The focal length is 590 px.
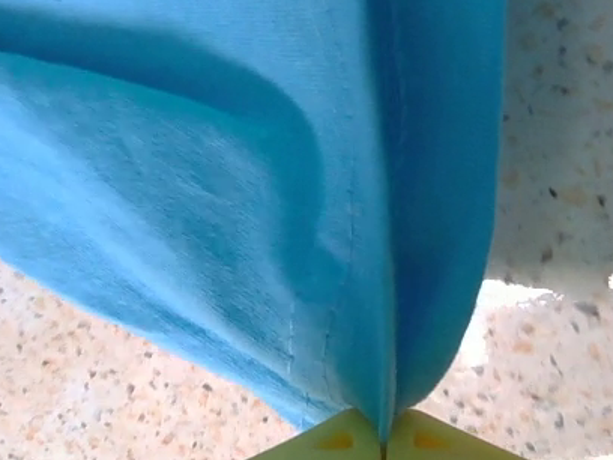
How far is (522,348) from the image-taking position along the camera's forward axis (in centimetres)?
11.3

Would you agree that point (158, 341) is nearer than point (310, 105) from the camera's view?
No

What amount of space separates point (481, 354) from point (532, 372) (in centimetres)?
1.1

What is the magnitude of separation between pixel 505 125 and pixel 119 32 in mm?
74

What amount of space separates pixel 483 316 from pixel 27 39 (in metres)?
0.108

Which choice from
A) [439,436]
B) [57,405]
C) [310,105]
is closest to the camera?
[439,436]

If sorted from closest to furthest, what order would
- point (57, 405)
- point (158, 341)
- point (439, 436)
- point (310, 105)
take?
point (439, 436) < point (310, 105) < point (158, 341) < point (57, 405)

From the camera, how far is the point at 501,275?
109 millimetres

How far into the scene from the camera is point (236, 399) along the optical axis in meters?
0.152

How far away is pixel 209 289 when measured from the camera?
0.411 ft

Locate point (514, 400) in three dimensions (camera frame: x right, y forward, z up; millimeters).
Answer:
(43, 119, -36)

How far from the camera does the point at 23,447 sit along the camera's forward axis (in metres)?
0.201

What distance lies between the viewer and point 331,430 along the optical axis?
0.270ft

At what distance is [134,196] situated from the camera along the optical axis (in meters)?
0.125

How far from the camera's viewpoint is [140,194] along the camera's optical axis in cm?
12.4

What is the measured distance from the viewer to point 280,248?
116 millimetres

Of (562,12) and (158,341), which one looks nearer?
(562,12)

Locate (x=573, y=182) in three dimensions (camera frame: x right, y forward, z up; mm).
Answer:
(46, 97, 8)

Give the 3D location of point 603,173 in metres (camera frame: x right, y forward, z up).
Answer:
(0.050, 0.094, 0.010)

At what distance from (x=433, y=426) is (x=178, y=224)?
0.067 m

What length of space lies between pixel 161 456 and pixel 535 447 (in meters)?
0.106

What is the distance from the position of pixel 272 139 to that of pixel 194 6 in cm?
2.7

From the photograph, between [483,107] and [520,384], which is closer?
[483,107]
